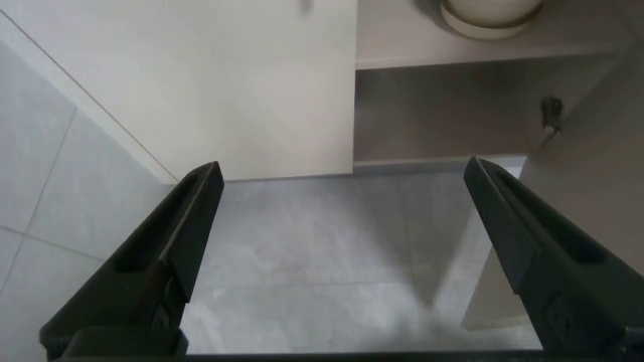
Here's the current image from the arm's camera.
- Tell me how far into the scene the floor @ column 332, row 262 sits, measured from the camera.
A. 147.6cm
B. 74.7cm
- B
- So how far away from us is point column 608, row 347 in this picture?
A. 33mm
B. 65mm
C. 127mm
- B
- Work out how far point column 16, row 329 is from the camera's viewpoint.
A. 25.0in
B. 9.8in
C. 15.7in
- C
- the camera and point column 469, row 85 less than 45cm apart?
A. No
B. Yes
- A
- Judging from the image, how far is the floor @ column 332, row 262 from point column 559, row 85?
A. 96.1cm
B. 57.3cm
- B
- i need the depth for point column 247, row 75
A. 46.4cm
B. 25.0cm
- A
